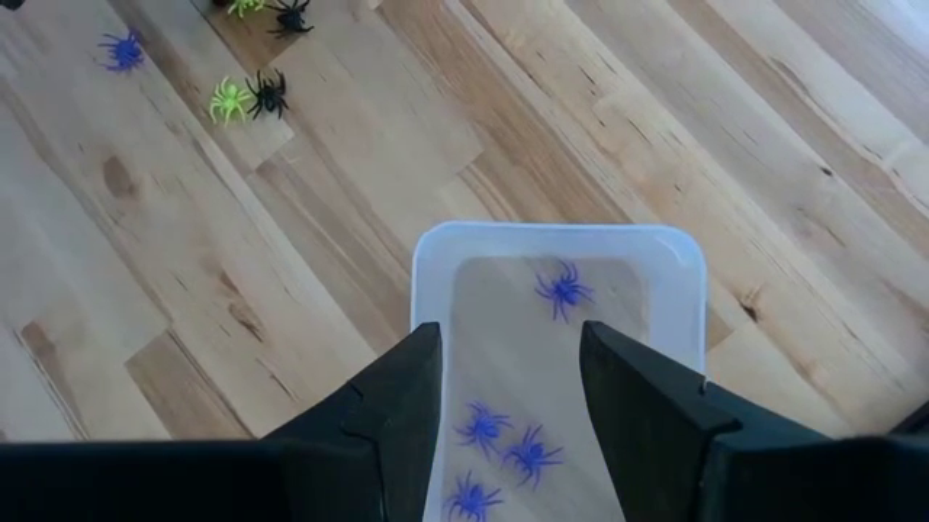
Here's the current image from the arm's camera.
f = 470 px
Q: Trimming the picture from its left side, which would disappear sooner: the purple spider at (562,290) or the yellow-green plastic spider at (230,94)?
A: the yellow-green plastic spider
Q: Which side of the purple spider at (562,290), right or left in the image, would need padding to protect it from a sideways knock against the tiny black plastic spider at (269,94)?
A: left
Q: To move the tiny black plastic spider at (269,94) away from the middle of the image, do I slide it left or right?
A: left
